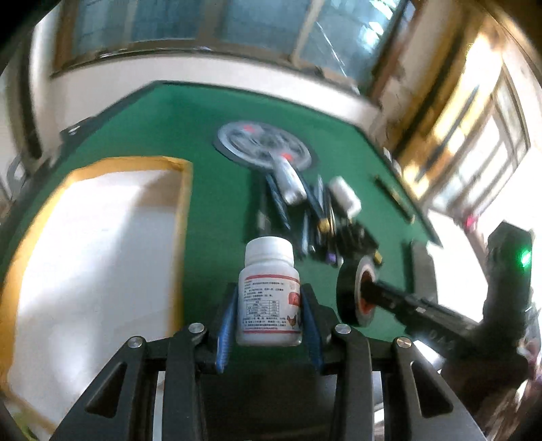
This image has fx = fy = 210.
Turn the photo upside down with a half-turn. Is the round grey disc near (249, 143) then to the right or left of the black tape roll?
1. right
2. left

1

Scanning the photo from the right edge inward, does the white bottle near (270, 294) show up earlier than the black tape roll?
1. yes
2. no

2

